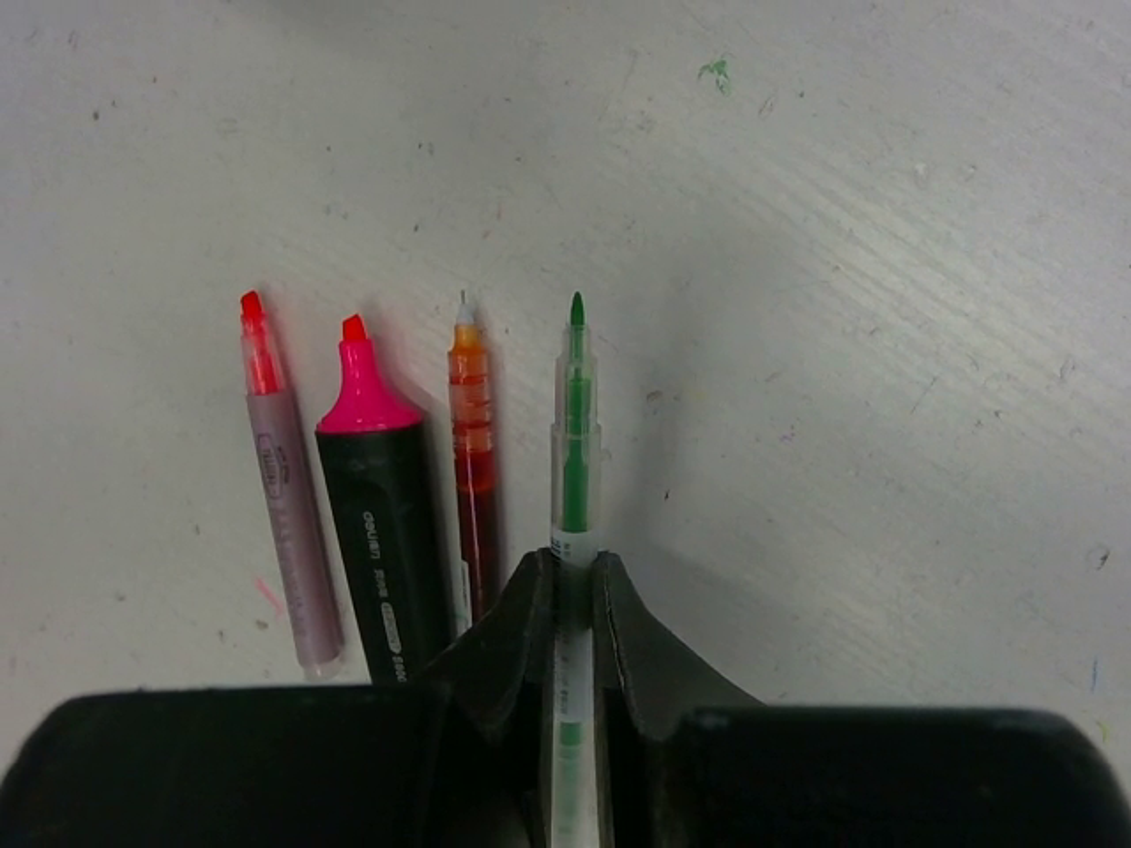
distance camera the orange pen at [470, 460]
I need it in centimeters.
16.7 cm
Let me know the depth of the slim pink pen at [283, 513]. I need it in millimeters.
181 mm
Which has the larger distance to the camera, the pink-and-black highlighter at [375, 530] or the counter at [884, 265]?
the pink-and-black highlighter
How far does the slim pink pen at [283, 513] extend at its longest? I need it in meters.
0.102 m
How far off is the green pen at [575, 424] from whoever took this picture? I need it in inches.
5.8 in
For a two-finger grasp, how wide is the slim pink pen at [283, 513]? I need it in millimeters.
12 mm
